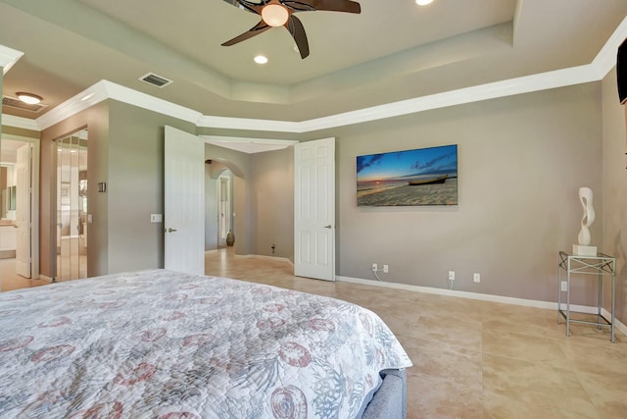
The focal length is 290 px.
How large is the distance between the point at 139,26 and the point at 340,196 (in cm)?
317

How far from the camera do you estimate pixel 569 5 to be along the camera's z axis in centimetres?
210

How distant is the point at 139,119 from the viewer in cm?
366

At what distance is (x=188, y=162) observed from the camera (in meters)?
4.18

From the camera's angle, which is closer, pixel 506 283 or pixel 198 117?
pixel 506 283

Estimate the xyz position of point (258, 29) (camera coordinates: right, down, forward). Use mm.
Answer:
(-426, -1381, 2207)

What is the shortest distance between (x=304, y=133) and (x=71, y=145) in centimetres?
361

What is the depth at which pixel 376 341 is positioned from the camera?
4.12ft

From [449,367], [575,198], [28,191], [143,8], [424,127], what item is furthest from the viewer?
[28,191]

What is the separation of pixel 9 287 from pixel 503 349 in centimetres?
623

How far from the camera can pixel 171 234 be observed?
3.88m

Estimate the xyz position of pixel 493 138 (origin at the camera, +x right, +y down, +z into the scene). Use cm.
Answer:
(217, -85, 346)

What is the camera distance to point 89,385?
0.71m

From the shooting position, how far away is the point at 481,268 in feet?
11.5

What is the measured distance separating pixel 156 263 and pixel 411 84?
3.94 metres

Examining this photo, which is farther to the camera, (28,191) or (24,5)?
(28,191)

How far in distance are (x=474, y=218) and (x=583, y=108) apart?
1551 millimetres

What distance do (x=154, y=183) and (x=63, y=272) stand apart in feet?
7.53

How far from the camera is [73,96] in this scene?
143 inches

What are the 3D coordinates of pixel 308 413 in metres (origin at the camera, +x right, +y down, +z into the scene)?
(-0.01, 0.56, 0.79)

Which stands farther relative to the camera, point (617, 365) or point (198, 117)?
point (198, 117)

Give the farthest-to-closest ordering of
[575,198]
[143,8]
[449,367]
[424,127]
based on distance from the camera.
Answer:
[424,127]
[575,198]
[143,8]
[449,367]

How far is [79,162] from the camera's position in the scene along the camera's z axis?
14.0ft
